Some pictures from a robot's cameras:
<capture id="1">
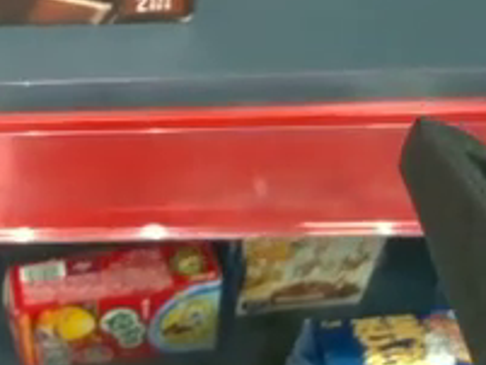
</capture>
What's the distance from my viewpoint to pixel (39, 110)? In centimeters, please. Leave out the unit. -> 22.1
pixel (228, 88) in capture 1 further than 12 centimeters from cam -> yep
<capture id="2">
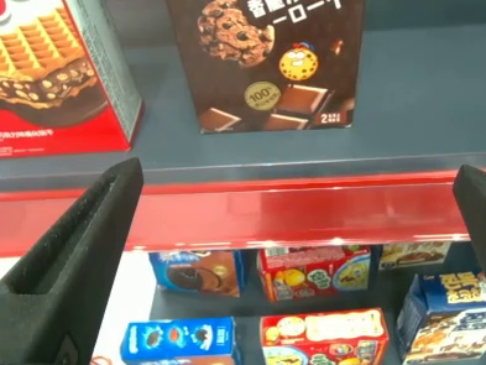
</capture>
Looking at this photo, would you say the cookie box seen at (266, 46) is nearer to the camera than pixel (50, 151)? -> yep
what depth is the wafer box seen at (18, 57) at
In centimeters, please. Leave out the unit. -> 19.9
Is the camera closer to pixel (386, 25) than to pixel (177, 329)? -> yep
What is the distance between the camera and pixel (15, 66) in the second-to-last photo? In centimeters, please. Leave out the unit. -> 22.2
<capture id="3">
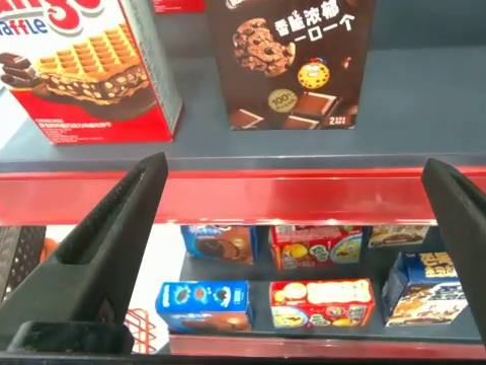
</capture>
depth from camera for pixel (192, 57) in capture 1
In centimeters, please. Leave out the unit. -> 23.6
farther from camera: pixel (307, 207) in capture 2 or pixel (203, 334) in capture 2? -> pixel (203, 334) in capture 2
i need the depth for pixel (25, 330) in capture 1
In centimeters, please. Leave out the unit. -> 54.7
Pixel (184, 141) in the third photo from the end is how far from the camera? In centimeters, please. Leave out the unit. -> 23.0
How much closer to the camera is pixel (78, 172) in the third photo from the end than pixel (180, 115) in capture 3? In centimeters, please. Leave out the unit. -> 3.4
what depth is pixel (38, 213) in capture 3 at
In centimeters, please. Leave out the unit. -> 24.8
